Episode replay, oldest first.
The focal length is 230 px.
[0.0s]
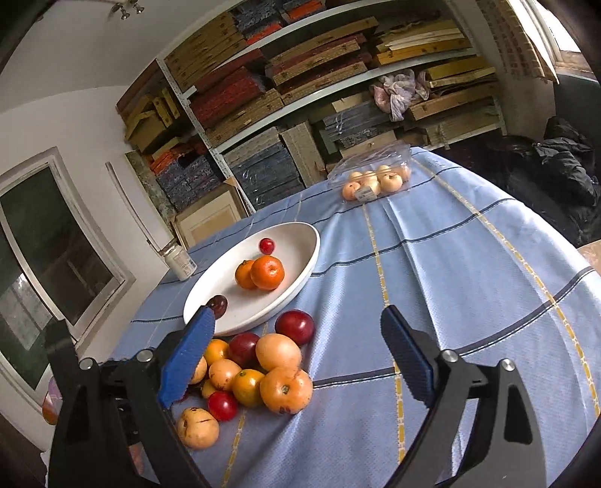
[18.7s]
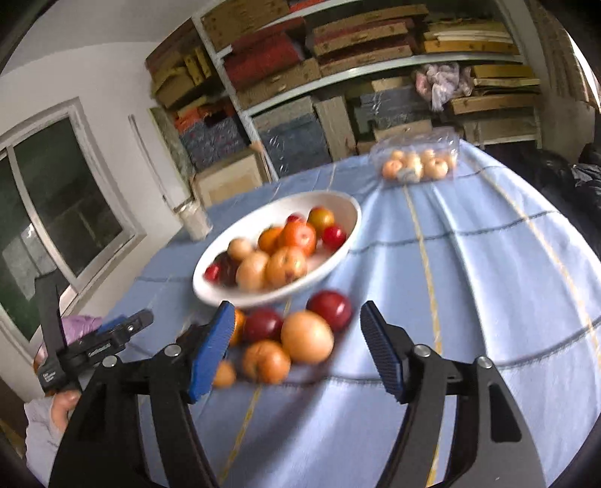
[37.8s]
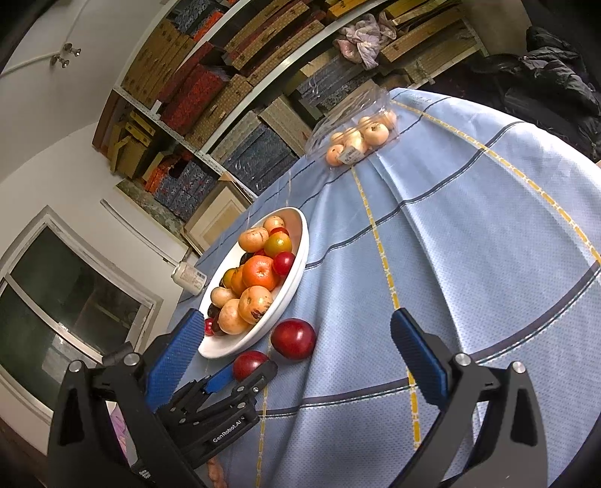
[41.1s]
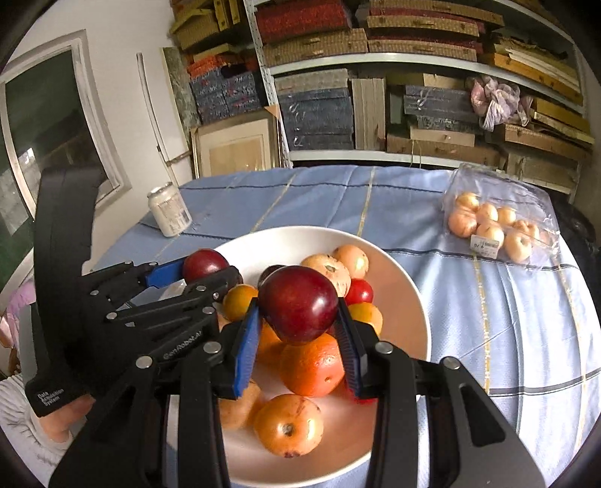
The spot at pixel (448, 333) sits 16.6 centimeters from the camera.
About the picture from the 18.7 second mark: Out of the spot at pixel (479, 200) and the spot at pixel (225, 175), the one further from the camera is the spot at pixel (225, 175).
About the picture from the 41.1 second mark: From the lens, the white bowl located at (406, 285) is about 18.1 centimeters away.
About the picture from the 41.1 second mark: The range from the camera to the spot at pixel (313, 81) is 96.3 centimeters.
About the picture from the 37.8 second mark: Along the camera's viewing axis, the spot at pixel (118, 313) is 124.2 centimeters out.
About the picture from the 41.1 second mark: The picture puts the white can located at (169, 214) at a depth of 35.8 centimeters.
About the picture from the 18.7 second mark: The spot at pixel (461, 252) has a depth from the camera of 20.2 centimeters.
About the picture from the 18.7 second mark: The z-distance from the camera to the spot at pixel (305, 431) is 12.9 centimeters.
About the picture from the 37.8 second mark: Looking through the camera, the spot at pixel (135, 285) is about 128.6 centimeters away.
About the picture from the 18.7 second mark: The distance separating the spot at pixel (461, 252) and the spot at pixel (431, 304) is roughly 7.6 centimeters.
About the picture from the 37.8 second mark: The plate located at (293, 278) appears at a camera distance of 23.6 centimeters.
